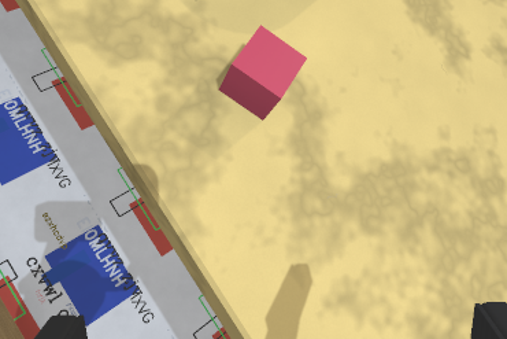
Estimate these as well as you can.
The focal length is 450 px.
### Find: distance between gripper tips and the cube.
0.113 metres.

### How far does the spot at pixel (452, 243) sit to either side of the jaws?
0.089 metres to the right.

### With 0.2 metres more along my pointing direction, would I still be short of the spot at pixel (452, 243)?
No.

